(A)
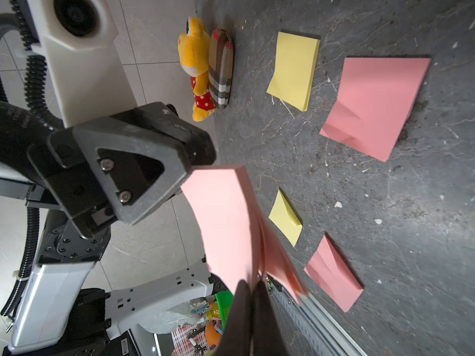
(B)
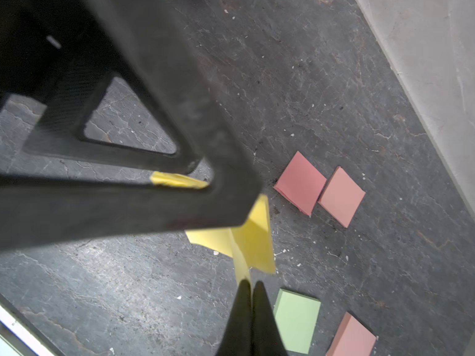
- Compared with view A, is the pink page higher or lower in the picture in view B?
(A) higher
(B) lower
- B
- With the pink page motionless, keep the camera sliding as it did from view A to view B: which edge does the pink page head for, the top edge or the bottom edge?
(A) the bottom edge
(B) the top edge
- A
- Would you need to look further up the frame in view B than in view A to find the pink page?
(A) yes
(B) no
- B
